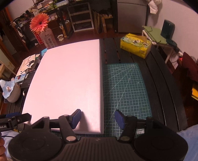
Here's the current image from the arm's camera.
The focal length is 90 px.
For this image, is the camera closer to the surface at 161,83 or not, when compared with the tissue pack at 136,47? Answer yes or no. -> Yes.
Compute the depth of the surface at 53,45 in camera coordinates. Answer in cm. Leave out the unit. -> 39.2
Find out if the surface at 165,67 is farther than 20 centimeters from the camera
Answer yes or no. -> Yes.
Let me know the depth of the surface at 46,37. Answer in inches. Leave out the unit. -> 13.1
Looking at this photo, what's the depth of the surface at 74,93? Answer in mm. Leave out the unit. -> 189
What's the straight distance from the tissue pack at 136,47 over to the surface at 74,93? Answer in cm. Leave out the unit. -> 33.7
